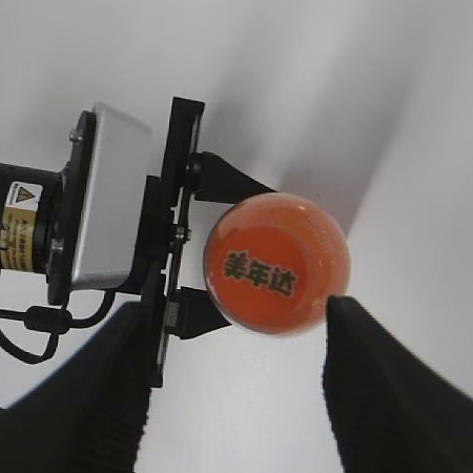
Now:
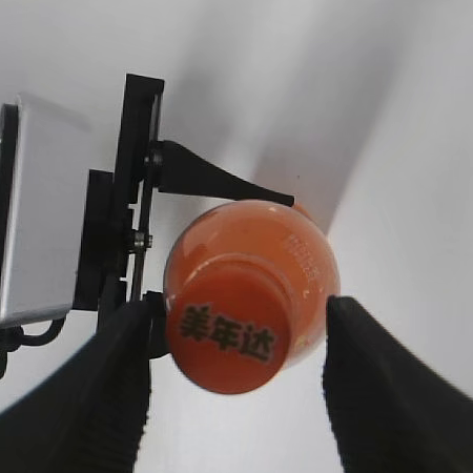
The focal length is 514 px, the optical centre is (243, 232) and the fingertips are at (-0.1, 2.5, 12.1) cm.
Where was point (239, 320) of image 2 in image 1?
[269, 264]
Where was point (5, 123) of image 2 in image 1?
[86, 125]
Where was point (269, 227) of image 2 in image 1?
[292, 211]
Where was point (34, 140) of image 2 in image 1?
[108, 138]
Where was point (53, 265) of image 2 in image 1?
[117, 238]
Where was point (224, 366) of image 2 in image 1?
[256, 299]
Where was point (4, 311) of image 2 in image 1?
[78, 272]
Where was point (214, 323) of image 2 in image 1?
[250, 265]
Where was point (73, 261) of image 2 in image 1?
[133, 235]
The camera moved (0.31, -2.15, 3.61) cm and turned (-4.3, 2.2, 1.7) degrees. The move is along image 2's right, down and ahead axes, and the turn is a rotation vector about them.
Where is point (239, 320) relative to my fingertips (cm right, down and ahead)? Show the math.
In image 1: (269, 264)
Lens distortion: small
With the camera's turn undone = (269, 264) rotated by (4.3, -2.2, -1.7) degrees = (250, 225)
Parallax in y = 225 - 320 = -95 px
Pixels from centre = 225 - 232 = -7 px
Depth = (focal length × move down - pixels from centre × move ahead) / parallax = (514 × (-2.15) - (-7) × 3.61) / (-95) = (-1105.1 - (-25.27)) / (-95) = -1079.83 / (-95) = 11.4 cm
Right of the camera = (x - centre x) × depth / focal length = (239 - 243) × 11.4 / 514 = -0.1 cm
Down from the camera = (y - centre y) × depth / focal length = (320 - 232) × 11.4 / 514 = 2.0 cm
From the fingertips = (right, down, depth) - fingertips = (-0.1, 2.0, 11.4) - (-0.1, 2.5, 12.1) = (0.0, -0.5, -0.7) cm
Between the fingers? yes
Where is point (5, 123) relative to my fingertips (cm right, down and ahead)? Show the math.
In image 1: (86, 125)
Lens distortion: small
With the camera's turn undone = (86, 125) rotated by (4.3, -2.2, -1.7) degrees = (57, 88)
Parallax in x = 57 - 5 = 52 px
Pixels from centre = 57 - 243 = -186 px
Depth = (focal length × move right - pixels from centre × move ahead) / parallax = (514 × 0.31 - (-186) × 3.61) / 52 = (159.34 - (-671.46)) / 52 = 830.8 / 52 = 16.0 cm
Right of the camera = (x - centre x) × depth / focal length = (5 - 243) × 16.0 / 514 = -7.4 cm
Down from the camera = (y - centre y) × depth / focal length = (123 - 232) × 16.0 / 514 = -3.4 cm
From the fingertips = (right, down, depth) - fingertips = (-7.4, -3.4, 16.0) - (-0.1, 2.5, 12.1) = (-7.3, -5.9, 3.9) cm
Between the fingers? no
